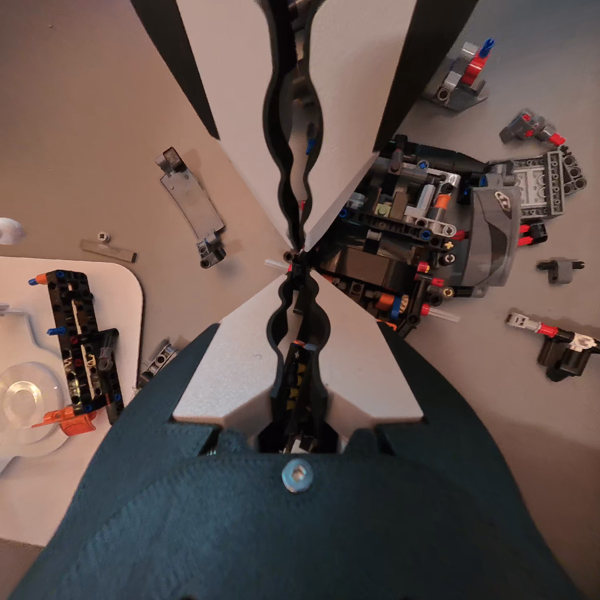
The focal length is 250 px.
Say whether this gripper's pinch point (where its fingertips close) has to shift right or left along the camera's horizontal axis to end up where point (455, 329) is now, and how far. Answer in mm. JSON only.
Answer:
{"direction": "right", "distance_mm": 107}

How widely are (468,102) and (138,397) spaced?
0.248m

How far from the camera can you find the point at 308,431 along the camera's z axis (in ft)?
0.483

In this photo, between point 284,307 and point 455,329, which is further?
point 455,329

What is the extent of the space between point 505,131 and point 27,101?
375mm

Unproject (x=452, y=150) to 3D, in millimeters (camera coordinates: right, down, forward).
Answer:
(106, -104, 175)

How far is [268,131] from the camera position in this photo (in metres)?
0.088

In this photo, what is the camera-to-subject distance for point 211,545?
0.041 meters

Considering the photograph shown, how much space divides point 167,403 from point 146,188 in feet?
0.648

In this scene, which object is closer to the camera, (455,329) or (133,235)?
(455,329)

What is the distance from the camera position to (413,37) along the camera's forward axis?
0.064m

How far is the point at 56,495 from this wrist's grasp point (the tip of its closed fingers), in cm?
26.2

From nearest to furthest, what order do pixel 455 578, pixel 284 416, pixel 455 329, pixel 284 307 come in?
pixel 455 578 → pixel 284 307 → pixel 284 416 → pixel 455 329

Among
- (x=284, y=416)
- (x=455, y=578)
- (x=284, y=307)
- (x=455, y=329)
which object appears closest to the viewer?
(x=455, y=578)

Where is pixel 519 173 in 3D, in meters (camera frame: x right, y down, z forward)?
(0.145, -0.083, 0.167)

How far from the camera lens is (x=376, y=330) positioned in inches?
3.57

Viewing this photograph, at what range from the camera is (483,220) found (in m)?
0.140

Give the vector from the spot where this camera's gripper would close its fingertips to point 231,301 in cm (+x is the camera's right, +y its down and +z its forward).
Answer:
(-5.2, 1.7, 3.9)

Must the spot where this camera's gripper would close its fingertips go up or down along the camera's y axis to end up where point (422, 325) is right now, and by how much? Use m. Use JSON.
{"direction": "down", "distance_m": 0.033}

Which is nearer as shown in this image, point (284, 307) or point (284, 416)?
point (284, 307)

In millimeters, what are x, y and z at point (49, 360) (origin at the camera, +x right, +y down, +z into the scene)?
(-197, 47, 198)

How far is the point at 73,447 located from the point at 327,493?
25.1 cm

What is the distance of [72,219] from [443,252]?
0.918 feet

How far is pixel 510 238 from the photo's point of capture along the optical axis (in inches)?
5.45

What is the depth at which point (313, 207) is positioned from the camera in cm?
10.7

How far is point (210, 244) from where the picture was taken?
18.5 cm

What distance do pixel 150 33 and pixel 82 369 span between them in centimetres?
20.0
